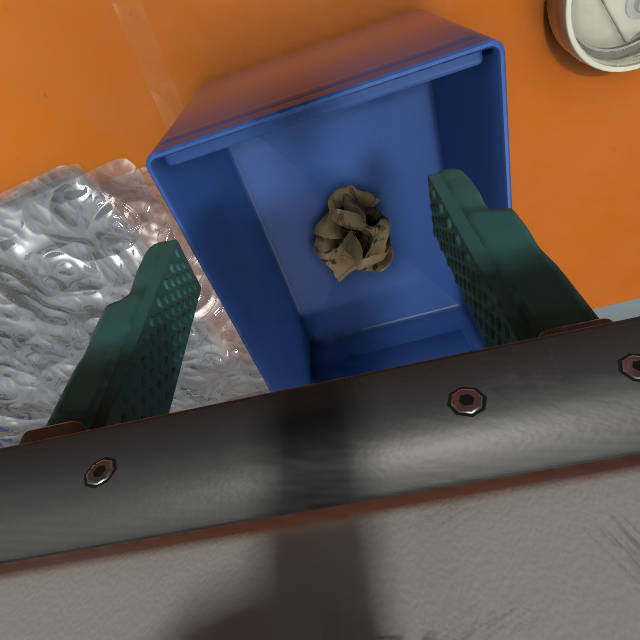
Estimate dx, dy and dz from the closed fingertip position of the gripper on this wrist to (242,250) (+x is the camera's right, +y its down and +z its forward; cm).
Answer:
(-4.4, -1.7, 14.7)

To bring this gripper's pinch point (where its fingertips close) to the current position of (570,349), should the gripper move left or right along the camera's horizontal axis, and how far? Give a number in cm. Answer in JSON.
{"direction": "right", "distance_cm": 3.7}

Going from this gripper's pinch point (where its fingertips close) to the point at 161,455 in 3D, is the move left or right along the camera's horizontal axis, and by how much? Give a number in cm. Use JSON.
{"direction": "left", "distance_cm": 1.7}

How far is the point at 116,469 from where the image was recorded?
0.215 feet

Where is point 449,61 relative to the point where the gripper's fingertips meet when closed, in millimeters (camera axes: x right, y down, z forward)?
(54, -72, 31)

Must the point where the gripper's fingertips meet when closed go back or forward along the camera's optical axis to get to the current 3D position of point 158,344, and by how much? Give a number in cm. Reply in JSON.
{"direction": "back", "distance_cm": 2.9}

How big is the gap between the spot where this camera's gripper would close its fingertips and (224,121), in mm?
85

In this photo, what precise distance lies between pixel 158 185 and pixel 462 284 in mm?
146

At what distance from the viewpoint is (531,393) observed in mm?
58

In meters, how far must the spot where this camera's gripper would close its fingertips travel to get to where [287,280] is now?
0.237

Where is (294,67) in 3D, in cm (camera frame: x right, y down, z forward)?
(-1.3, -13.1, 24.8)

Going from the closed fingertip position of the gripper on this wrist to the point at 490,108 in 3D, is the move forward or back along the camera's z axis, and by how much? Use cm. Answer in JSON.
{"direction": "forward", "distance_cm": 5.4}

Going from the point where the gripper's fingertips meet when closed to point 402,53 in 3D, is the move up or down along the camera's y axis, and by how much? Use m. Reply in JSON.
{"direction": "up", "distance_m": 0.086}

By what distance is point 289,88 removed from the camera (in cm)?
21.4

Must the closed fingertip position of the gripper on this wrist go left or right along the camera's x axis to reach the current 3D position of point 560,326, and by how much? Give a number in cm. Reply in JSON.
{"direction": "right", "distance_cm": 4.5}

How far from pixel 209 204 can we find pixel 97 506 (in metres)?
0.218

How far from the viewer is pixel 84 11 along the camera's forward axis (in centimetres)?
26.9

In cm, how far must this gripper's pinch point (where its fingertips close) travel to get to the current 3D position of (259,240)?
20.0

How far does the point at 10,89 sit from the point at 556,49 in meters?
0.336

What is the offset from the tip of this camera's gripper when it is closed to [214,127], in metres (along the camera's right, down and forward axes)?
(-0.040, -0.054, 0.049)
